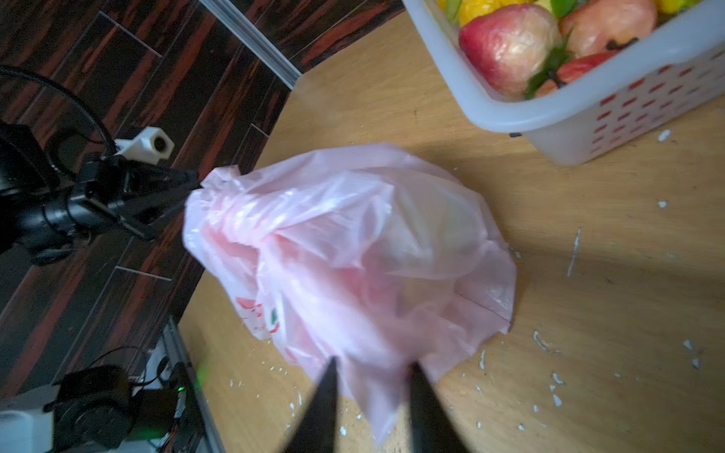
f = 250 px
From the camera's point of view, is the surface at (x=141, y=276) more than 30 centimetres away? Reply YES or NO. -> YES
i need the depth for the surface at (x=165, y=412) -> 39 centimetres
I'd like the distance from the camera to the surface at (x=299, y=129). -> 58 centimetres
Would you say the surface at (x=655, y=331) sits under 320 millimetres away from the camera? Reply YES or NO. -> YES
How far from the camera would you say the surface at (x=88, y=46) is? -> 52 centimetres
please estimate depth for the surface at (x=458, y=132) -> 27 centimetres
